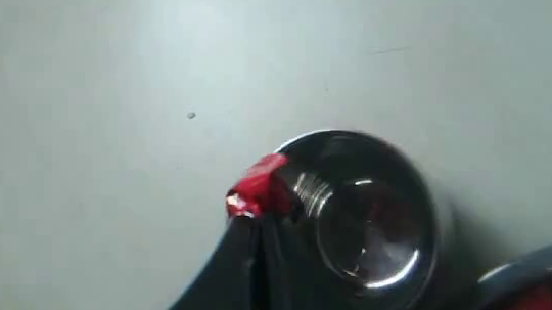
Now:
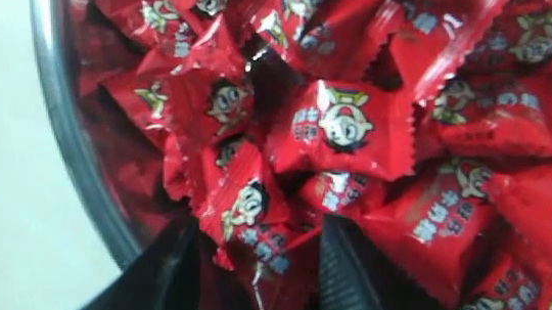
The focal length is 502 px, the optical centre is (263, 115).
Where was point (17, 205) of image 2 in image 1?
out of view
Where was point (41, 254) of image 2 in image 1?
out of view
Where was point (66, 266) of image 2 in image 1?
out of view
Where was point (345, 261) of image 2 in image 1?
on the gripper
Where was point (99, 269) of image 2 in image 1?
out of view
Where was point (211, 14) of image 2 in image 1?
out of view
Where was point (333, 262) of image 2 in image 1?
on the gripper
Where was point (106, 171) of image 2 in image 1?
out of view
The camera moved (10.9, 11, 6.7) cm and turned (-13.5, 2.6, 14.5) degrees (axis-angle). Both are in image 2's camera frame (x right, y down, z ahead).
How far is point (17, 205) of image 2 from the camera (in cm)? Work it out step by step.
In image 1: out of view, so can't triangulate
Depth by eye ≈ 19.6 cm
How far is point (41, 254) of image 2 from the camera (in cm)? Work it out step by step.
In image 1: out of view, so can't triangulate
Depth by eye ≈ 19.4 cm
